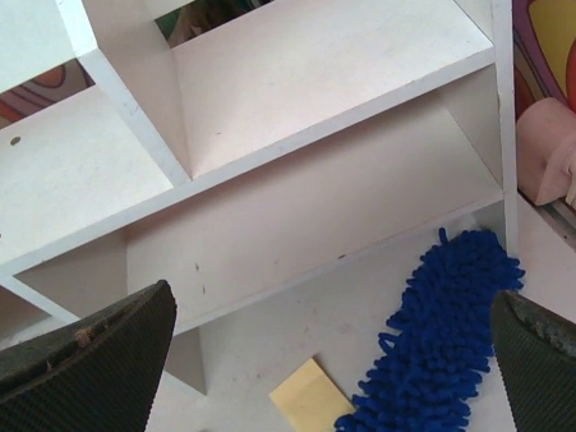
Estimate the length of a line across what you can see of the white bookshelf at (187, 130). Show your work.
Real size ≈ 37.0 cm
Edges: (3, 130), (512, 130)
Size in the image = 512 - 3 = 509 px
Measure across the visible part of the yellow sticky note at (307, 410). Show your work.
Real size ≈ 5.0 cm
Edges: (291, 424), (335, 387)
Size in the image = √((335 - 291)² + (424 - 387)²) = 57 px
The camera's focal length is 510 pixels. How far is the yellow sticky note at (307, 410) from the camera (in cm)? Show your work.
Depth = focal length × real size / size in the image = 510 × 5.0 / 57 = 44.7 cm
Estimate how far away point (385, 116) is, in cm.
44.8
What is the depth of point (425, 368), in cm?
40.5
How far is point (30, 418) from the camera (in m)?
0.080
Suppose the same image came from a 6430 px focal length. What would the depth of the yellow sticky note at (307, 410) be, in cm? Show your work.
Depth = focal length × real size / size in the image = 6430 × 5.0 / 57 = 564.0 cm
